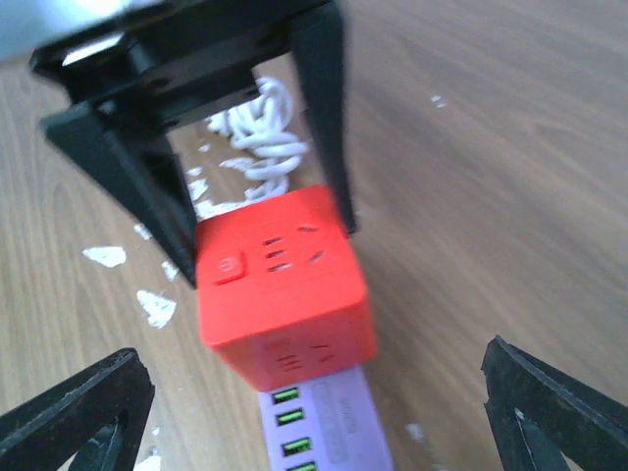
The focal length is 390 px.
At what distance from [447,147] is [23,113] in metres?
0.43

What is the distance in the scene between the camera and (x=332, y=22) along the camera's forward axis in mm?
121

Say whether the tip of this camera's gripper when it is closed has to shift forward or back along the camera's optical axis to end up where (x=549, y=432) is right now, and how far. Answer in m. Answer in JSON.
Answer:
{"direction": "back", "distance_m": 0.026}

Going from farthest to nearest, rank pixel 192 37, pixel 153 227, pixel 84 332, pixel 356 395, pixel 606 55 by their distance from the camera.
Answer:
pixel 606 55
pixel 84 332
pixel 356 395
pixel 153 227
pixel 192 37

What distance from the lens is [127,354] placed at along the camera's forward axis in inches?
3.49

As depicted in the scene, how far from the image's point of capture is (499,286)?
22.4 cm

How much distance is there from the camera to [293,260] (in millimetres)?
143

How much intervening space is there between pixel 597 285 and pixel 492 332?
0.07m

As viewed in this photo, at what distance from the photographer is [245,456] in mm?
190

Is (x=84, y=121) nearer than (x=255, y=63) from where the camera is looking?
Yes

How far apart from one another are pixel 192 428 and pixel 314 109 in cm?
17.2

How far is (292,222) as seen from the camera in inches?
6.03

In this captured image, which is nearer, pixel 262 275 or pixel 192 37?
pixel 192 37

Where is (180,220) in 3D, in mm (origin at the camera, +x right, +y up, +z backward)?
(-53, 7, -151)

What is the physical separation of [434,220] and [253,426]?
166 millimetres

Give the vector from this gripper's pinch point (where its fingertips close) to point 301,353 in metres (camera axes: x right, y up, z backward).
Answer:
(-0.006, -0.012, -0.053)

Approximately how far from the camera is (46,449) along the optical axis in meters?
0.06

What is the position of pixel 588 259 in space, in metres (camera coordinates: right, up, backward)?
(0.162, -0.013, -0.226)

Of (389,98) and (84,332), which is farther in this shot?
(389,98)

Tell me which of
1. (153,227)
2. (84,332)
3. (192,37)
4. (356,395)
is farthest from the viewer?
(84,332)

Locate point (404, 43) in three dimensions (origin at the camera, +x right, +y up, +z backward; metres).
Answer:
(0.089, 0.194, -0.382)

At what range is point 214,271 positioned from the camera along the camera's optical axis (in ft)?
0.48

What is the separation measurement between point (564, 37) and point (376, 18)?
0.608 ft

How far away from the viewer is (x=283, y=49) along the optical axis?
0.467 ft

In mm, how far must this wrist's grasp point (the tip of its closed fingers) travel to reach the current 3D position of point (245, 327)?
42

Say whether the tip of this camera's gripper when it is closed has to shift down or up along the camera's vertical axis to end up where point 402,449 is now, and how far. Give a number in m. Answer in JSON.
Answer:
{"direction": "down", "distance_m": 0.069}

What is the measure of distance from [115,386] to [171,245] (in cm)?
7.1
